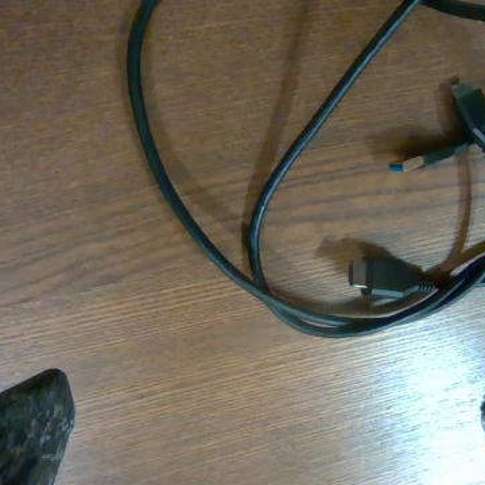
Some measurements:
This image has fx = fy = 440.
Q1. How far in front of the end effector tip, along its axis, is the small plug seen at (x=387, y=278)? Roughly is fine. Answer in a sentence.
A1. Only counting the approach direction, the small plug seen at (x=387, y=278) is forward of the fingertip plane by 0.12 m.

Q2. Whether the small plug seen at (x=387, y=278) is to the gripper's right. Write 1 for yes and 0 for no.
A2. 1

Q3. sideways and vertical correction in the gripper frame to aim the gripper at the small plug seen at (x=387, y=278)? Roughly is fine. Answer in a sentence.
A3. Aligning the claw with the small plug seen at (x=387, y=278) in the tool frame takes 0.05 m right and 0.04 m down.

